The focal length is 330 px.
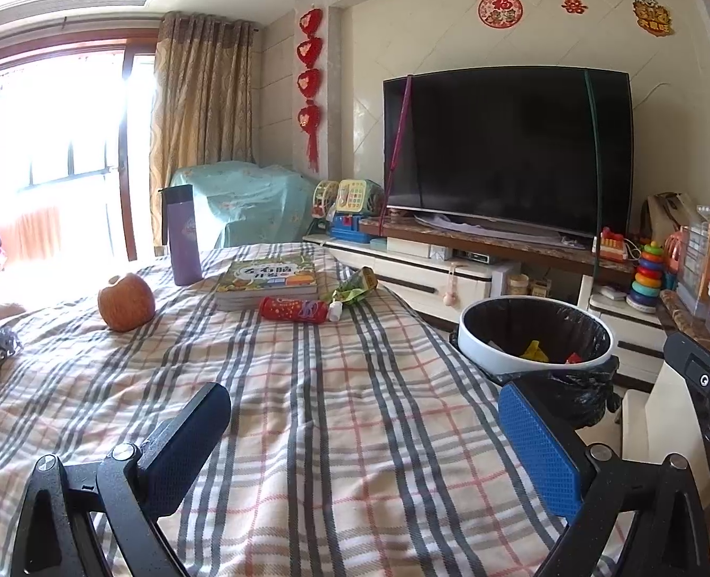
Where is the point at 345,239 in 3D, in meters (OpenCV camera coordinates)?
(-0.055, -0.272, 1.795)

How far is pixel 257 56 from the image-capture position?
91.96 inches

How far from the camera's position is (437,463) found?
20.6cm

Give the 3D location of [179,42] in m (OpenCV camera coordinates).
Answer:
(-1.400, -1.948, 1.747)

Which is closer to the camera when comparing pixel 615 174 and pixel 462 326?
pixel 462 326

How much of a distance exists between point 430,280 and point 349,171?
107.9cm

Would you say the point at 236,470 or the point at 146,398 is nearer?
the point at 236,470

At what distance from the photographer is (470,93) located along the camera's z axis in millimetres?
1208

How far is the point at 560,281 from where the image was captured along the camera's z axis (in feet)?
4.14

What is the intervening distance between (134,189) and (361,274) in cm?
242.7

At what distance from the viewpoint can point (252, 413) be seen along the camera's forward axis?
0.25 metres

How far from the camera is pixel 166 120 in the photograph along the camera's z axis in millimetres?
1941

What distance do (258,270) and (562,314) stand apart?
50.0 cm

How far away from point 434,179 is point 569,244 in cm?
71.1

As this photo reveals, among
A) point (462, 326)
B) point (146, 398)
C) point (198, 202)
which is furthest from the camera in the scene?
point (198, 202)

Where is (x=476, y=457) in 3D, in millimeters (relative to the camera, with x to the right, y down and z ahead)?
(88, 124, 204)

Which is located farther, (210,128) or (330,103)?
(210,128)

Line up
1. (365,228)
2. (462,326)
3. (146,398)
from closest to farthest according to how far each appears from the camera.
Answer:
(146,398) → (462,326) → (365,228)

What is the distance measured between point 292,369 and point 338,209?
1.60 m

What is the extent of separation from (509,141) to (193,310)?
1.31 m

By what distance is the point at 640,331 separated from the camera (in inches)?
31.16

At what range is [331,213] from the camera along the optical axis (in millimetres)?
1892

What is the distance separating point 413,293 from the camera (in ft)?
4.80
